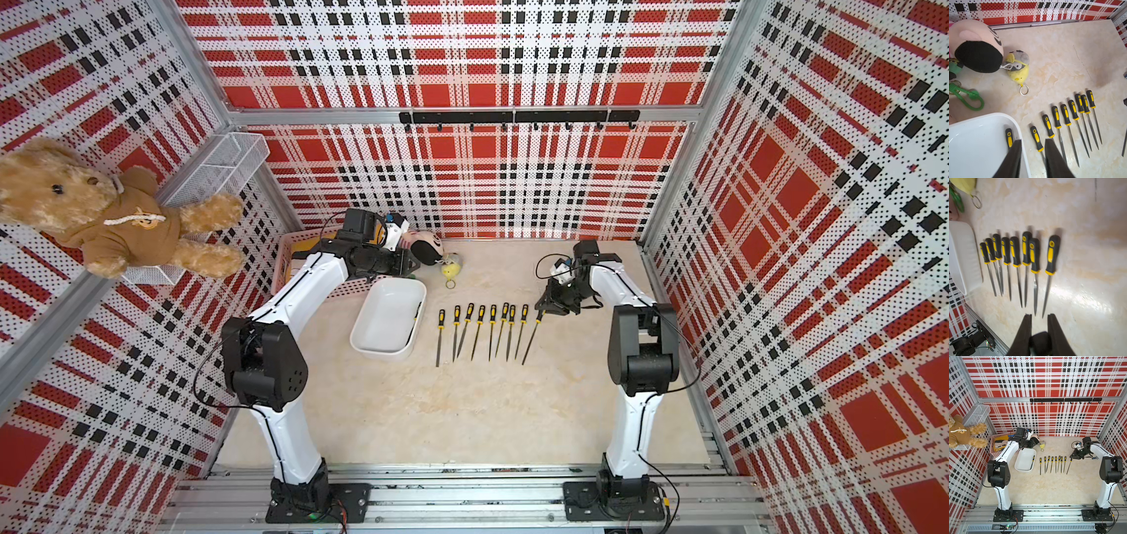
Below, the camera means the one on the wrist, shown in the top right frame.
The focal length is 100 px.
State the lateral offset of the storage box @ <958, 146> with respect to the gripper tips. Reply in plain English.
The lateral move that lines the hand up with the storage box @ <958, 146> is 0.161 meters to the left.
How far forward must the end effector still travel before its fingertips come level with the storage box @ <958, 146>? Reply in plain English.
Along the gripper's pointing direction, the storage box @ <958, 146> lies ahead of the fingertips by 0.077 meters.
